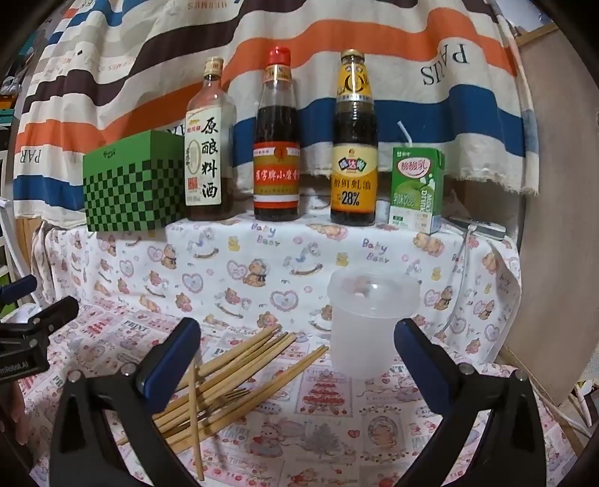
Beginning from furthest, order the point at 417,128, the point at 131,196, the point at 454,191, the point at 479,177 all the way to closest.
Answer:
the point at 454,191 → the point at 417,128 → the point at 131,196 → the point at 479,177

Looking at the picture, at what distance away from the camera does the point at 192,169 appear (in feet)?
0.906

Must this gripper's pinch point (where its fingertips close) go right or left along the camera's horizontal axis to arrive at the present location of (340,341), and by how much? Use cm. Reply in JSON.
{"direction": "right", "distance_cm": 4.1}

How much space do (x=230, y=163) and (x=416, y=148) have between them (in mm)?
252

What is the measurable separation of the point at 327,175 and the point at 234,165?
0.134 meters

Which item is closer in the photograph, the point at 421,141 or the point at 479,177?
the point at 479,177

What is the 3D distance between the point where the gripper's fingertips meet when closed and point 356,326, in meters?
0.087

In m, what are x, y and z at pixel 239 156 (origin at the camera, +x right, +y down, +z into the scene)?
(-0.085, -0.139, 0.302)

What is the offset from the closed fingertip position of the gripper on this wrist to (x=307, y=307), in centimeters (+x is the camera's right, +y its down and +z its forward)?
(1.1, 3.4, 16.1)

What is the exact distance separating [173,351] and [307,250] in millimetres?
205

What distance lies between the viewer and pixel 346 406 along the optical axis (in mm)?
178

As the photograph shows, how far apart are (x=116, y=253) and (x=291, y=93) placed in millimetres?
364

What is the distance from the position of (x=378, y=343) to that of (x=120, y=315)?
0.387 metres

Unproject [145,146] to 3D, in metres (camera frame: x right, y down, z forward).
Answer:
(-0.190, -0.133, 0.216)

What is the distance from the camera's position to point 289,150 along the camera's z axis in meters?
0.265

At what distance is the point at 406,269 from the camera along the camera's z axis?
0.259m

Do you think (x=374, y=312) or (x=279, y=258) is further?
(x=279, y=258)

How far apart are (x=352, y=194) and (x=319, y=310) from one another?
0.494 feet

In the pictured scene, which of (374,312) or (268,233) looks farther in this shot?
(268,233)

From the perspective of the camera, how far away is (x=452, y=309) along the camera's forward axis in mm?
270

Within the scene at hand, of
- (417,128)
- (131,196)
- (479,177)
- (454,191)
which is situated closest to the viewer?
(479,177)

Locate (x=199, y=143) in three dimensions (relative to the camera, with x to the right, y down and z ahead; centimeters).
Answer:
(-13.2, -14.7, 26.3)

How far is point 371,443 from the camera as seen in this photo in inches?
5.27

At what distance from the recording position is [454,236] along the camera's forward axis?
248 millimetres

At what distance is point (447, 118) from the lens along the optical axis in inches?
8.80

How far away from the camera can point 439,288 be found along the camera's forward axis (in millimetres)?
265

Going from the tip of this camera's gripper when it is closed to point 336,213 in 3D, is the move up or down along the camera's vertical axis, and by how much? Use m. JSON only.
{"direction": "up", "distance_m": 0.085}
